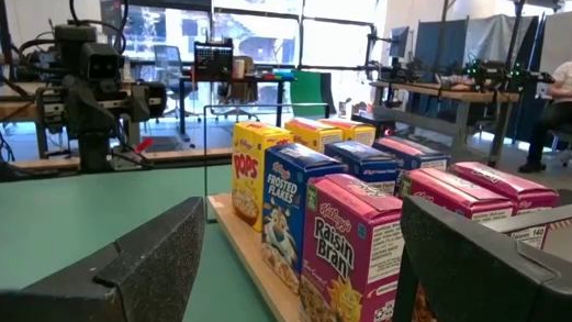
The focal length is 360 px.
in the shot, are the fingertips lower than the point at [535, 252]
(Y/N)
N
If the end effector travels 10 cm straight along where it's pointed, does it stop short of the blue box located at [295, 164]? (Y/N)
Y
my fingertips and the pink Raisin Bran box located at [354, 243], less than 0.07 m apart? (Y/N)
N
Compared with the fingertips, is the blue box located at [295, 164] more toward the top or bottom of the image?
top
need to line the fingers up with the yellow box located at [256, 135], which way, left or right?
left
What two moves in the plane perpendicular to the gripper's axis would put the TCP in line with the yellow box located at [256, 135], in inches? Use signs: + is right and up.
-1.5, -2.7
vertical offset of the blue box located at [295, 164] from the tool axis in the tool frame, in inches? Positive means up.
-2.4
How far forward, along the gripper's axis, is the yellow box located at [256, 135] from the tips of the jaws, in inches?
12.3
